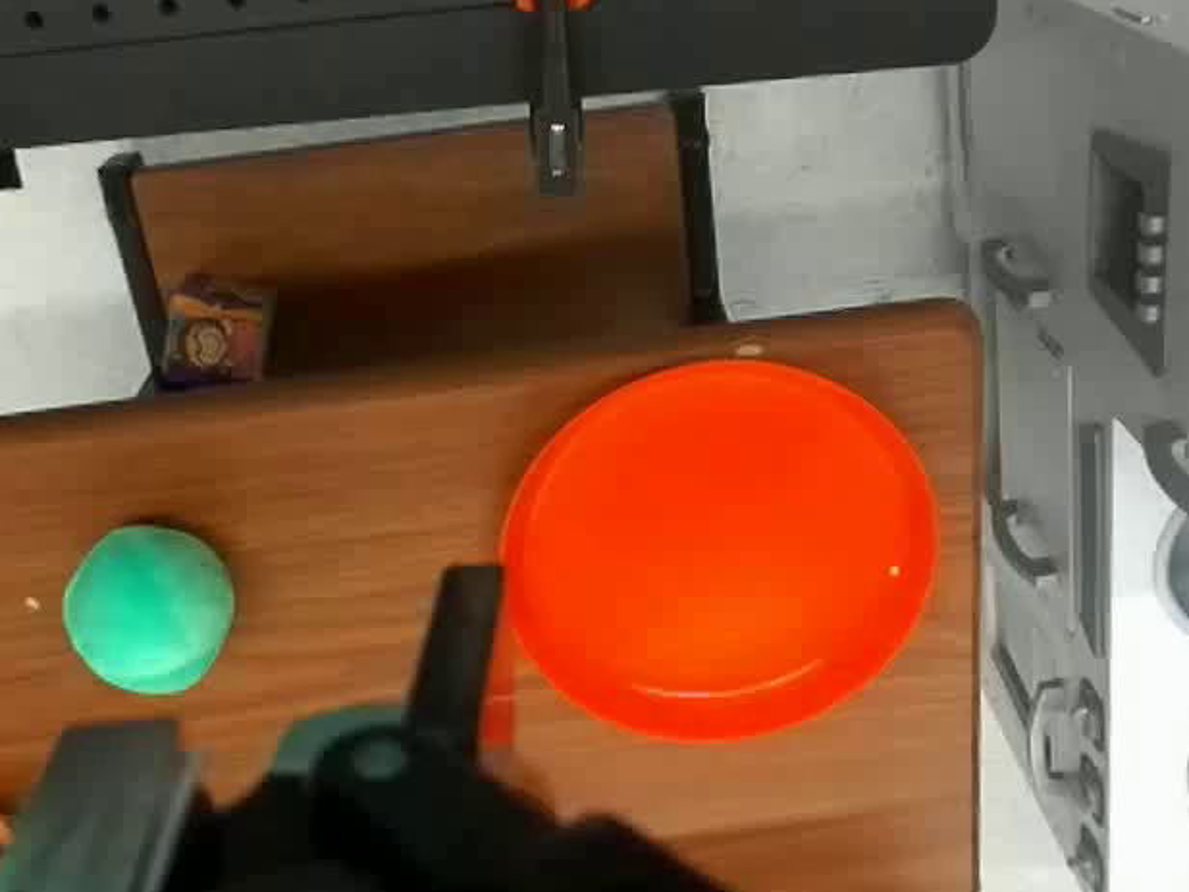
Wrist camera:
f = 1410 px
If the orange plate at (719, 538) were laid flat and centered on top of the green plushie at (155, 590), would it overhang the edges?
Yes.

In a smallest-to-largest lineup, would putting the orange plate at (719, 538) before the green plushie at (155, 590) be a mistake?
Yes.

